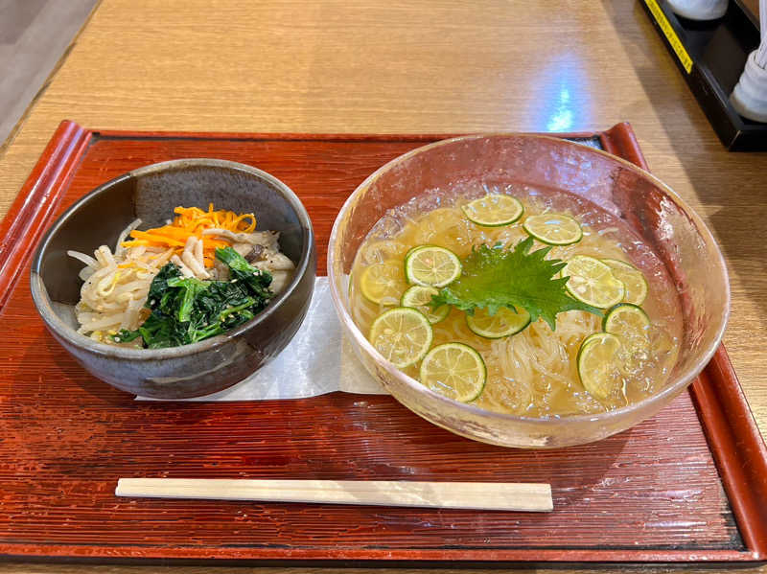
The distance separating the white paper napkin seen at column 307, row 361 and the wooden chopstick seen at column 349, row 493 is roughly 0.076 metres.
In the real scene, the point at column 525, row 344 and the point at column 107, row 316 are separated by 0.209 metres, point to point.
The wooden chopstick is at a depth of 0.338 metres.
